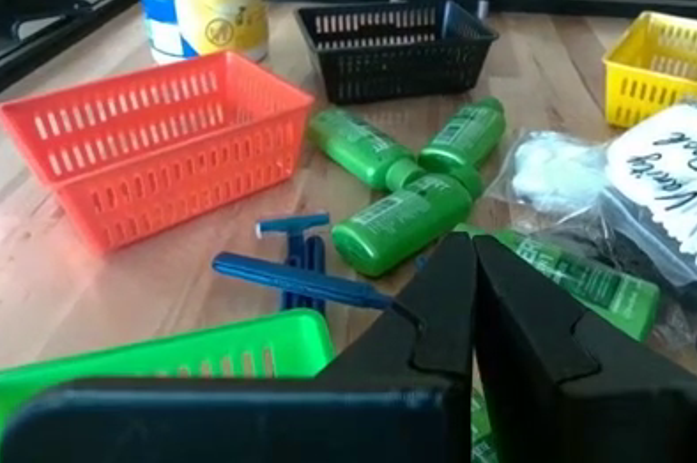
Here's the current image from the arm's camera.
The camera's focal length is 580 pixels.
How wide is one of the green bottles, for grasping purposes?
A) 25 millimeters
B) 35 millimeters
B
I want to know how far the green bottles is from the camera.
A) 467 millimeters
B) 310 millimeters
B
